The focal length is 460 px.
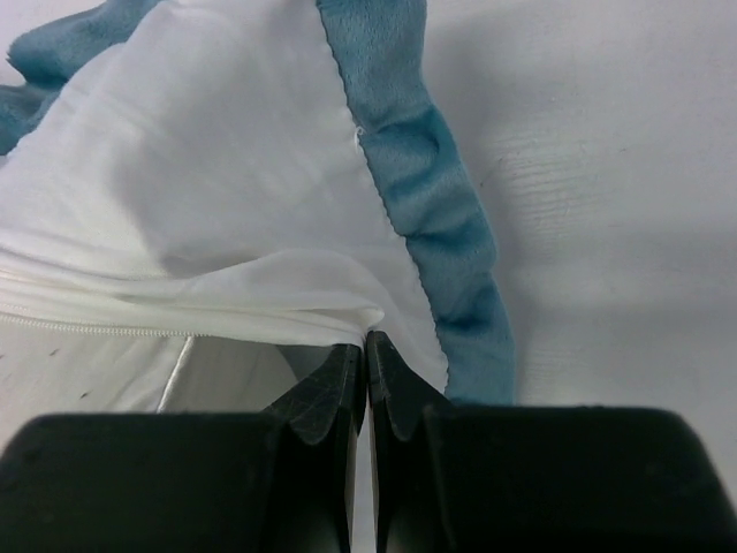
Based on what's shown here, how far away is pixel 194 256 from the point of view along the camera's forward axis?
189mm

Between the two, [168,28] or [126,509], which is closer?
[126,509]

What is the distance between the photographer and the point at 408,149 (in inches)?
8.15

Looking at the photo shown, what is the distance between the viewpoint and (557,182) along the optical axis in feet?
0.830

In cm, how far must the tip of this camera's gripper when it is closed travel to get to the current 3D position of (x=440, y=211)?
9.0

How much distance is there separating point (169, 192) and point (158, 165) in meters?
0.013

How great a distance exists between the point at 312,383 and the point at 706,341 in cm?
23.9

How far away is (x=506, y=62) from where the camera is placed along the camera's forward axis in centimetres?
25.5

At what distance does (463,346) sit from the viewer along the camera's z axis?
0.221 m

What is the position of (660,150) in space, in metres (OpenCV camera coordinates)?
(0.157, -0.068, 0.233)

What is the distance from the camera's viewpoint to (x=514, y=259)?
0.267 metres

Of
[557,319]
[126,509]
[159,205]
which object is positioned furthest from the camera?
[557,319]

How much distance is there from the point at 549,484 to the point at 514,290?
0.251 meters

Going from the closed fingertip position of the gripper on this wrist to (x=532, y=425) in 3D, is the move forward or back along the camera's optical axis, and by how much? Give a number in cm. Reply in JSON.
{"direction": "back", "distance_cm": 11.7}

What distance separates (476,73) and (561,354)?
0.171 metres

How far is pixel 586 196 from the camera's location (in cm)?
24.9

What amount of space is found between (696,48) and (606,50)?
41 mm

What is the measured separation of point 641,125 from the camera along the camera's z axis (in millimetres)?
235

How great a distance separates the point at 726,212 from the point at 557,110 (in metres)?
0.099

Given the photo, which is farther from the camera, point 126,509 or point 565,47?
point 565,47

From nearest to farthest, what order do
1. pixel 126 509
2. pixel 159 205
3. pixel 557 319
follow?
pixel 126 509, pixel 159 205, pixel 557 319

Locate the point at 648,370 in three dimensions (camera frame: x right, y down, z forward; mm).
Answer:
(160, 50, 248)

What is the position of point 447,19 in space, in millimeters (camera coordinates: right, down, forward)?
(51, -153, 263)

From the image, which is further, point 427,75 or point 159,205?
point 427,75

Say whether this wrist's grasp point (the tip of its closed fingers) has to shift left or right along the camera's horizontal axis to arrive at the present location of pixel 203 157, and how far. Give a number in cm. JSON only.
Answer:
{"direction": "left", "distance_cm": 6.6}

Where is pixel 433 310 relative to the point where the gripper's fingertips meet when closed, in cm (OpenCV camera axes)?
(3.8, -0.4, 7.1)

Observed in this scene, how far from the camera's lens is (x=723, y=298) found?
0.231 meters
